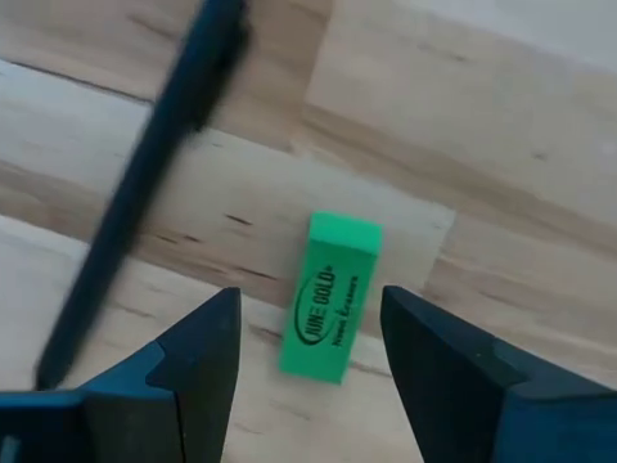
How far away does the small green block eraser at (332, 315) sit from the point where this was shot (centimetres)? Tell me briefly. I'd estimate 11.8cm.
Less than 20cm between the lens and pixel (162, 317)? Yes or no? Yes.
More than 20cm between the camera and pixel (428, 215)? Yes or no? No.
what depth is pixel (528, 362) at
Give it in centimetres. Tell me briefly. Maybe 7.0cm.
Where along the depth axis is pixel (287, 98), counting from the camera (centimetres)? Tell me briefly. About 10.8cm.
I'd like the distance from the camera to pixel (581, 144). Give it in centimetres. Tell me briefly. It's 11.0cm away.
